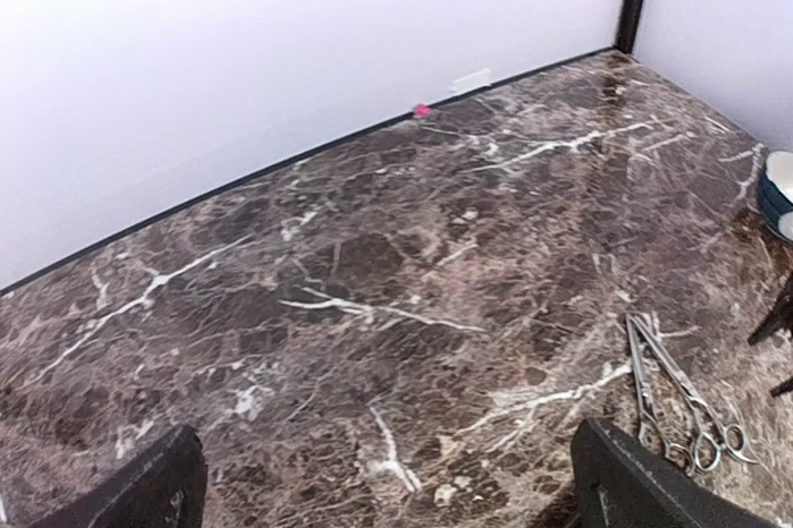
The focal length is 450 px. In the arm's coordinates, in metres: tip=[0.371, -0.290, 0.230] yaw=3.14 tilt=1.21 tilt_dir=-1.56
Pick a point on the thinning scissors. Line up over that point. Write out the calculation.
Thinning scissors: pixel (701, 409)
Going straight down, the gripper lands: below the image
Gap right in the image ≈ 0.236 m
Gap up in the image ≈ 0.054 m
Image right, in the arm's axes = (cos(yaw), sin(yaw)) = (cos(3.14), sin(3.14)) = (-1.000, 0.002)
Image up, in the arm's axes = (-sin(yaw), cos(yaw)) = (-0.002, -1.000)
Move = gap right × image right + gap up × image up = 0.236 × (-1.000, 0.002) + 0.054 × (-0.002, -1.000) = (-0.236, -0.054) m
Target = tip + move = (0.371, -0.290) + (-0.236, -0.054) = (0.135, -0.344) m
Length of the move = √((-0.236)² + (-0.054)²) = 0.242 m
Lined up before moving (within 0.02 m)? 0.242 ≥ 0.02, so no
